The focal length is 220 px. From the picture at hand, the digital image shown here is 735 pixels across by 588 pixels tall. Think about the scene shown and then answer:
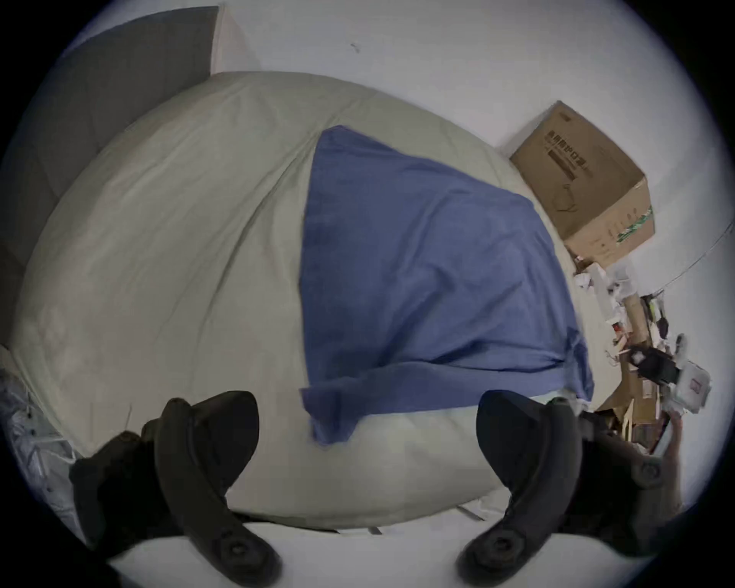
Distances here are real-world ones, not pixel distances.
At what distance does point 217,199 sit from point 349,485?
318 mm

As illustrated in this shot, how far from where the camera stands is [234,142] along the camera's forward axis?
0.822 feet

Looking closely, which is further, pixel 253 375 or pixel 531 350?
pixel 531 350

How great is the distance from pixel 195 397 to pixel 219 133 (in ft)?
1.327

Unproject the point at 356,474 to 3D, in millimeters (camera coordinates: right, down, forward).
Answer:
(-9, 144, 137)

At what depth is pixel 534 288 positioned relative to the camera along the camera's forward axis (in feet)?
1.114

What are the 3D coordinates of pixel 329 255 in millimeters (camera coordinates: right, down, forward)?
(-39, -39, 214)

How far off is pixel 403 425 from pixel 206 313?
0.637 feet

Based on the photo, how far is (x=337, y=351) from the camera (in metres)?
0.174

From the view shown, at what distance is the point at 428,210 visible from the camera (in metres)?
0.311

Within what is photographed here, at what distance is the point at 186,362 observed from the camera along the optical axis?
12.9cm

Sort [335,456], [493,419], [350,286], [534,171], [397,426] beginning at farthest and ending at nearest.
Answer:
[534,171], [350,286], [397,426], [335,456], [493,419]

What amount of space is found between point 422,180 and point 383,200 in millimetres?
125

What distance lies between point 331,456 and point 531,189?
3.888 feet

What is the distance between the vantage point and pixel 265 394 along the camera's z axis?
0.143 m

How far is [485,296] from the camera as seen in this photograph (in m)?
0.267

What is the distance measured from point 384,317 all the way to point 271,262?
0.119 m

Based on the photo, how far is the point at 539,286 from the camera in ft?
1.139

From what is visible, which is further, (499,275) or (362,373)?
(499,275)

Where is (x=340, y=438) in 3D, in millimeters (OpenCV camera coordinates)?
(-21, 112, 146)

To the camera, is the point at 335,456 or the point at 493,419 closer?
the point at 493,419

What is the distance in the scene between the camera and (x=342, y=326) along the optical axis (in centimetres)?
18.4

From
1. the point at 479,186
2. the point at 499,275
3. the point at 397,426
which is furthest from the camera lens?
the point at 479,186
